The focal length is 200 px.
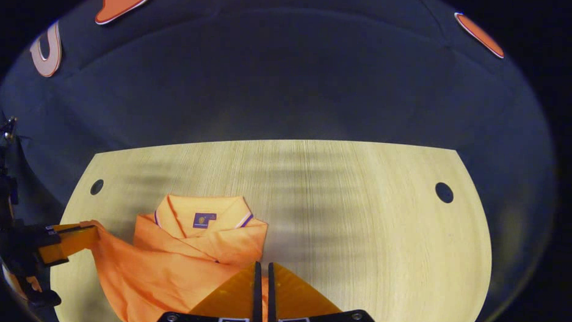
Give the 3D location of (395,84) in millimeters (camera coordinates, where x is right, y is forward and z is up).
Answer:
(173, 250, 140)

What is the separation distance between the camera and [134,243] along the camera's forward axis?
24.5 cm

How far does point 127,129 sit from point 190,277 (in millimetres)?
420

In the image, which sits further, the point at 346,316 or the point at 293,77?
the point at 293,77

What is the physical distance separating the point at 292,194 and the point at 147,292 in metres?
0.313

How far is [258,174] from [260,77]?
198mm

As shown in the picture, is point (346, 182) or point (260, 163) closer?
point (346, 182)

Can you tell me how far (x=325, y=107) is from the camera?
32.3 centimetres

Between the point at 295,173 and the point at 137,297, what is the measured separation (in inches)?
14.98

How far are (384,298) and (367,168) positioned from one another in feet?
0.873

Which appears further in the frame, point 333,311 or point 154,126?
point 154,126

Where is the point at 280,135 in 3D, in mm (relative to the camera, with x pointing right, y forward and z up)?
(-11, 410, 60)

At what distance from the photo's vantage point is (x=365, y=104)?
30.1cm

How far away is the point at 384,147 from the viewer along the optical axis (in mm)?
407

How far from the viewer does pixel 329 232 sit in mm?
278

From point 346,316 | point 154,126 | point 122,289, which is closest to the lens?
point 346,316

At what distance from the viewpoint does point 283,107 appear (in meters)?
0.332

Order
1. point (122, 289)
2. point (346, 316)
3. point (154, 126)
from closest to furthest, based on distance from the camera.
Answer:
point (346, 316) < point (122, 289) < point (154, 126)

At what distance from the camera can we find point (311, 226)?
0.937 ft

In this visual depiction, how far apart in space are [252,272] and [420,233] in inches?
11.86

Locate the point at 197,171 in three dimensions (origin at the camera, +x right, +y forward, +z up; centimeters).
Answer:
(-18.2, 37.7, -2.3)

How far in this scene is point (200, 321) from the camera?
0.161 ft

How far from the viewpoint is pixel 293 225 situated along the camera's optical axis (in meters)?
0.289
